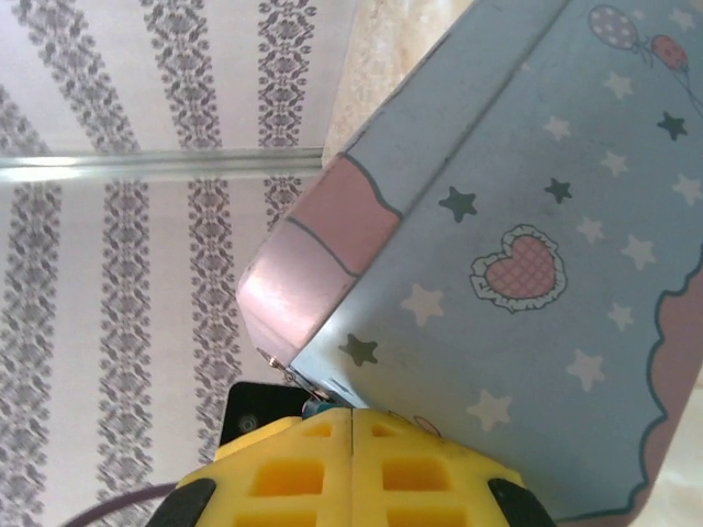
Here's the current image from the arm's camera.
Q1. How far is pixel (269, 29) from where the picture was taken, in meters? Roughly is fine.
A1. Roughly 0.54 m

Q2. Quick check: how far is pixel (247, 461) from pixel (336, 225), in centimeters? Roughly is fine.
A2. Roughly 4 cm

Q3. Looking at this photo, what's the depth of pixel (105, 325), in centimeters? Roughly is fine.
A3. Roughly 66 cm

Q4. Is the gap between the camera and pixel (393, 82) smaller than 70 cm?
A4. Yes

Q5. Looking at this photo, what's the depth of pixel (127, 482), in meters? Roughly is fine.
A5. Roughly 0.60 m

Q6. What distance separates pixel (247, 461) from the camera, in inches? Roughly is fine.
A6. Roughly 3 in

